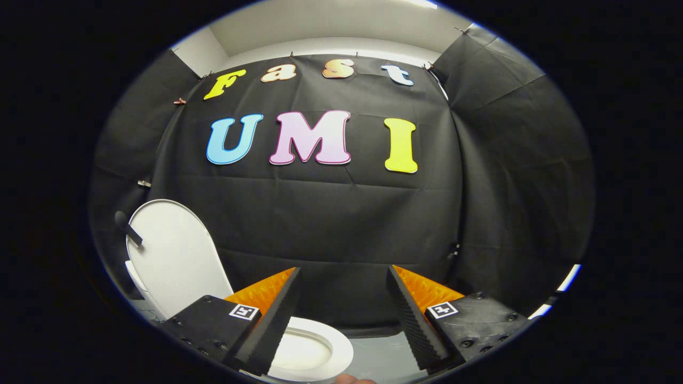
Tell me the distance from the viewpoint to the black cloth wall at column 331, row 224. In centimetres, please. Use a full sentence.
In this image, the depth of the black cloth wall at column 331, row 224 is roughly 71.6 cm.
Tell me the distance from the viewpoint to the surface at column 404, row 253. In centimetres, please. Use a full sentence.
In this image, the depth of the surface at column 404, row 253 is roughly 71.0 cm.
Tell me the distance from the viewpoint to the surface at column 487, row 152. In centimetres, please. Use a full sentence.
In this image, the depth of the surface at column 487, row 152 is roughly 56.8 cm.
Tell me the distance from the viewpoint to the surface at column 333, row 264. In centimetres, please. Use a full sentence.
In this image, the depth of the surface at column 333, row 264 is roughly 70.2 cm.
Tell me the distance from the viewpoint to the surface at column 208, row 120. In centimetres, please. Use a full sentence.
In this image, the depth of the surface at column 208, row 120 is roughly 76.5 cm.
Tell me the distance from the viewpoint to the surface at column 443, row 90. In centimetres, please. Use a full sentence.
In this image, the depth of the surface at column 443, row 90 is roughly 80.8 cm.
